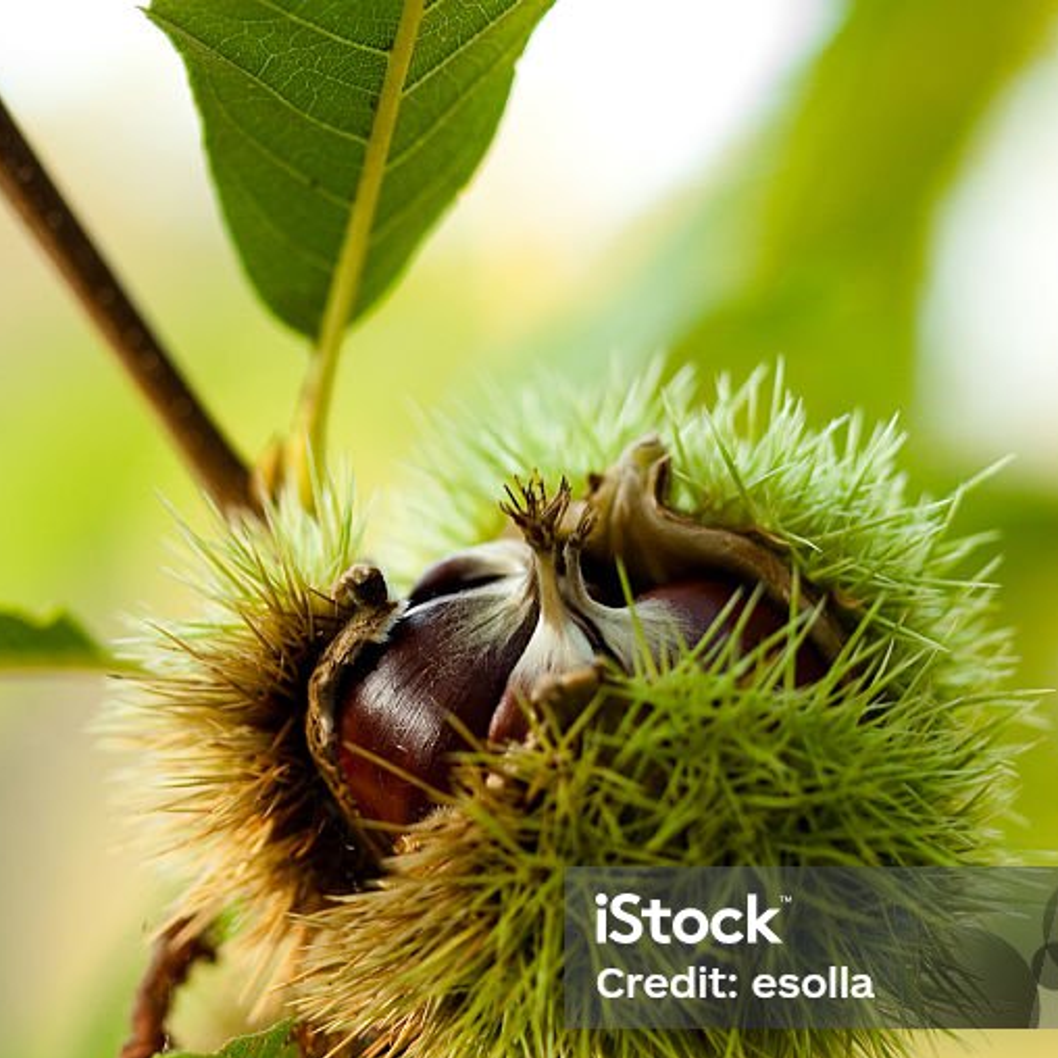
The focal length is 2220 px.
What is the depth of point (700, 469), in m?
0.193
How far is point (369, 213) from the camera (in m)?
0.214
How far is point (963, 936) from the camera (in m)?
0.181
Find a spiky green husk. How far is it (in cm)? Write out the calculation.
Position in the image: (611, 777)
Edges: (290, 981), (975, 546)
Span in the image = sqrt((975 - 290)^2 + (981 - 546)^2) = 811 px
Real span: about 6.6 cm
Distance = focal length * real span / span in the image = 2220 * 6.6 / 811 = 18.1 cm
